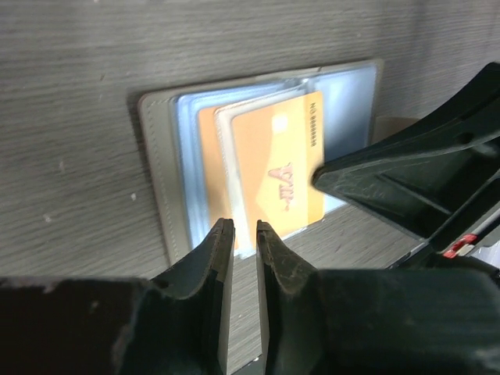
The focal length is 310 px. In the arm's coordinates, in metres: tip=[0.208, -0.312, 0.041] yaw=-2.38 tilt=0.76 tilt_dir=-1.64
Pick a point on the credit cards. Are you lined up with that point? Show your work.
Credit cards: at (277, 176)
Where the gripper would land if lowered vertically: (221, 210)
Gap right in the picture ≈ 0.034 m
Gap up in the picture ≈ 0.014 m
Picture right, in the arm's axes = (cos(yaw), sin(yaw)) = (cos(-2.38), sin(-2.38)) = (-0.724, -0.690)
Picture up, in the arm's axes = (-sin(yaw), cos(yaw)) = (0.690, -0.724)
Move = gap right * picture right + gap up * picture up = 0.034 * (-0.724, -0.690) + 0.014 * (0.690, -0.724) = (-0.015, -0.034) m
Target = tip + move = (0.208, -0.312) + (-0.015, -0.034) = (0.193, -0.346) m
Distance to move = sqrt((-0.015)^2 + (-0.034)^2) = 0.037 m
Lined up (within 0.02 m)? 0.037 >= 0.02, so no
